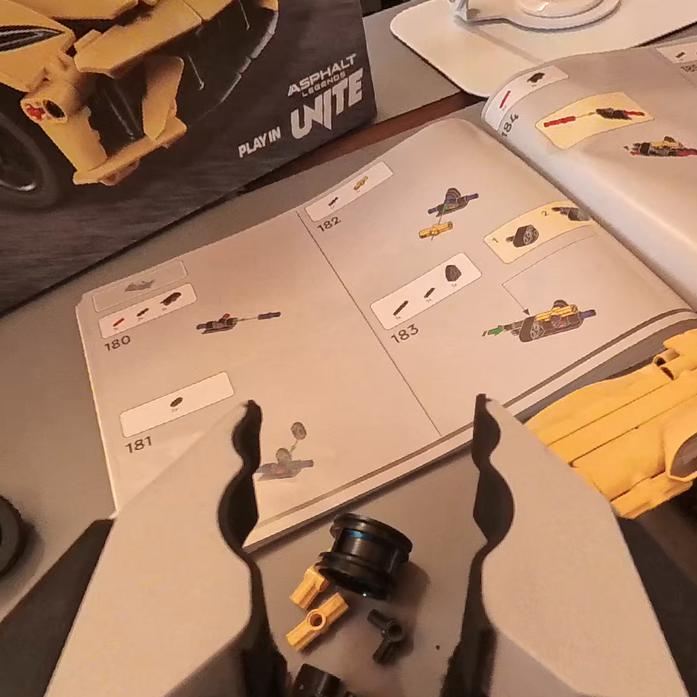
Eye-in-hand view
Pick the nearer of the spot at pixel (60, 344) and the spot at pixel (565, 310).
spot at pixel (565, 310)
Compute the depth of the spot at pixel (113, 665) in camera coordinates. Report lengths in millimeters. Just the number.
61
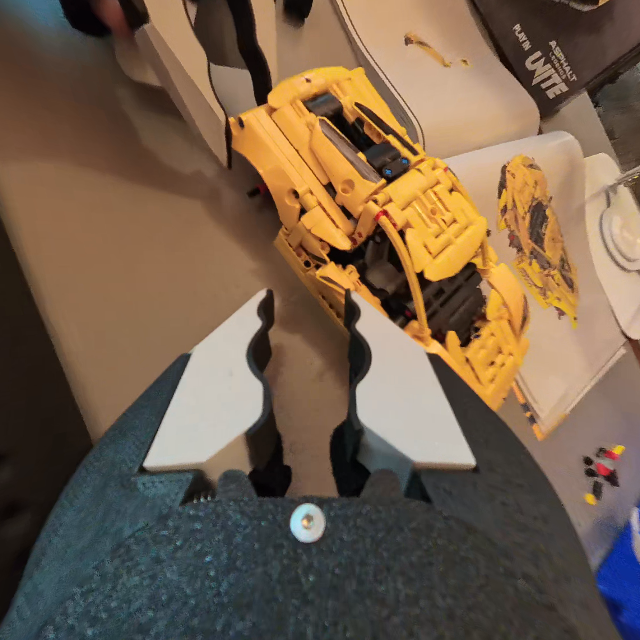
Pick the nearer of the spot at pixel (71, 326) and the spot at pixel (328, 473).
spot at pixel (71, 326)
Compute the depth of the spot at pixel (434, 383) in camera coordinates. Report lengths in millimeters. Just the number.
83
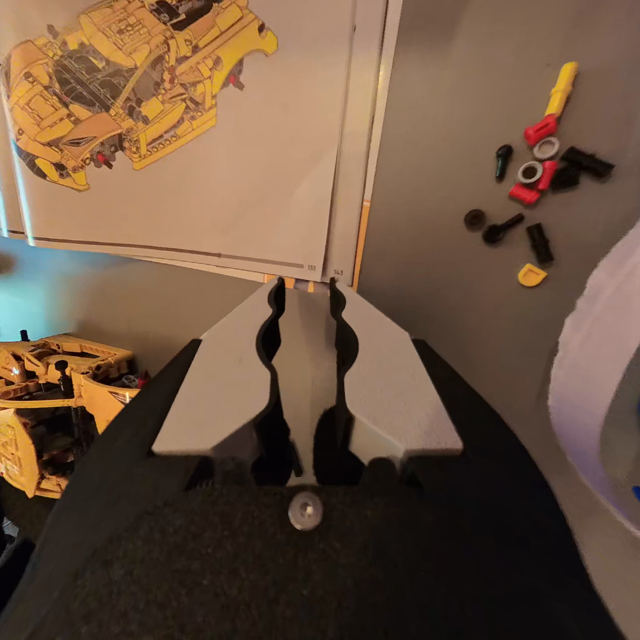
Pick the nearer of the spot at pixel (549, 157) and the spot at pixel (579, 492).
spot at pixel (549, 157)
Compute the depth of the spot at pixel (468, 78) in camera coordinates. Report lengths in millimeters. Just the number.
116
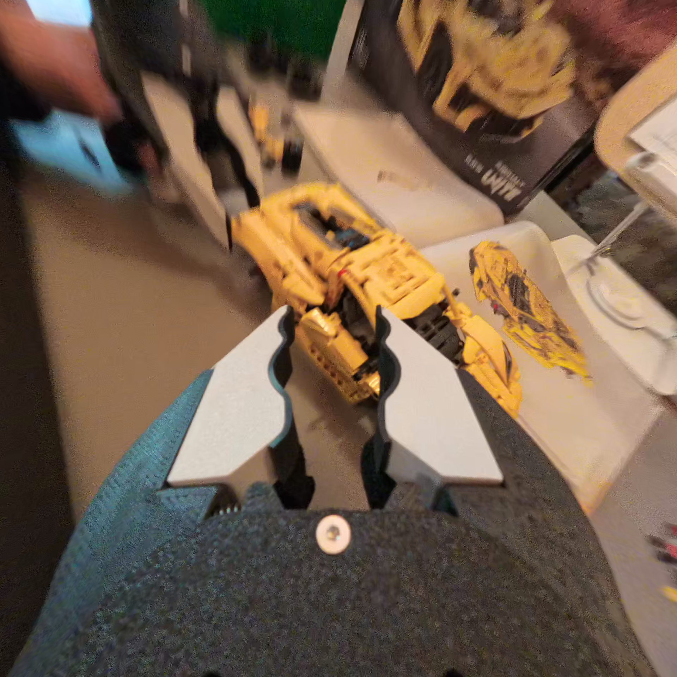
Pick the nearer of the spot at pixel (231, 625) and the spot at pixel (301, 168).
spot at pixel (231, 625)
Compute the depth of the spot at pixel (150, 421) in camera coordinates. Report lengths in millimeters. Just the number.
175
